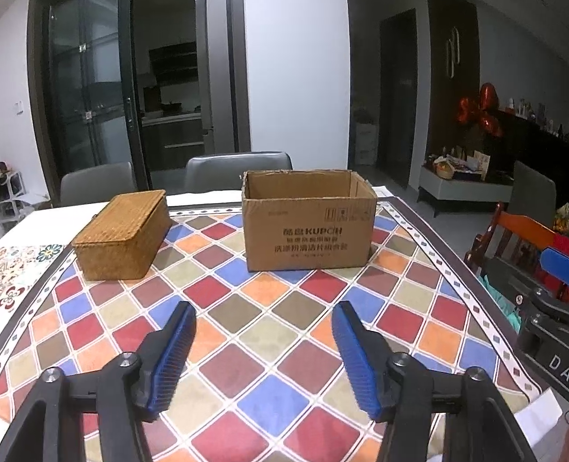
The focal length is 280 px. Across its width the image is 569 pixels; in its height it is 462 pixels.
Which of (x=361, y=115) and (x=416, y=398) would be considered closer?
(x=416, y=398)

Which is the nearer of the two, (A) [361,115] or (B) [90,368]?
(B) [90,368]

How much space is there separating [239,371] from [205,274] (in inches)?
8.90

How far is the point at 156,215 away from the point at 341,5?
5.024 ft

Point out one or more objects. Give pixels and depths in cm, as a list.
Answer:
- colourful checked tablecloth (267, 334): 38.4 cm
- open brown cardboard box (307, 222): 46.4 cm
- woven wicker basket (121, 236): 45.2 cm

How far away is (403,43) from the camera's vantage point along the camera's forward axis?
2.446 metres

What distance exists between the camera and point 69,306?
399 millimetres

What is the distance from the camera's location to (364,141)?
354.4 cm

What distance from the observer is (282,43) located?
49.84 inches

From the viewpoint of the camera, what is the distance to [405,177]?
2946mm

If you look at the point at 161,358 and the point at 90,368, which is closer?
the point at 161,358

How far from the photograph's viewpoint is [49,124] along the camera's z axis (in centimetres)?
134.2

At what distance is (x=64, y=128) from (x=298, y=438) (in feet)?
7.150

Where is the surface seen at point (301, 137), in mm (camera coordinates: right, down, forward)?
(102, -551, 1552)

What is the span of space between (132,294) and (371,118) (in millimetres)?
3825

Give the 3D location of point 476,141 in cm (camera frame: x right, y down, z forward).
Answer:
(202.0, -93.6, 225.8)

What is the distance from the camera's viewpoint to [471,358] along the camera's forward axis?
1.038 ft

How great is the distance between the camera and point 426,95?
2.216 metres
